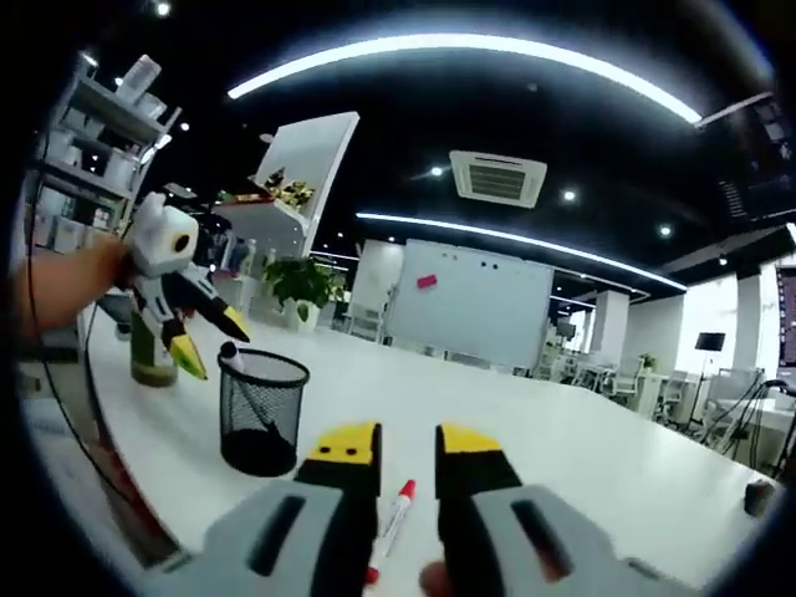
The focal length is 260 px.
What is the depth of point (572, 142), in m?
1.983
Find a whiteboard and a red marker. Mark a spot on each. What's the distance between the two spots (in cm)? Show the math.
Whiteboard: pixel (485, 307), depth: about 142.2 cm
Red marker: pixel (402, 504), depth: about 16.5 cm
Offset in the image plane: about 43.3 cm
Depth offset = 142.2 - 16.5 = 125.7 cm
Distance = sqrt(offset in the image plane^2 + depth offset^2) = sqrt(43.3^2 + 125.7^2) = 132.9 cm
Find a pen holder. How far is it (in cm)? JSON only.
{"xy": [261, 398], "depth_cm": 16.3}
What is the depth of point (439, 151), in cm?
276.6
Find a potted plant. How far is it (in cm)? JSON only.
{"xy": [302, 286], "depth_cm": 95.9}
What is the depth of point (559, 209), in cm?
317.3
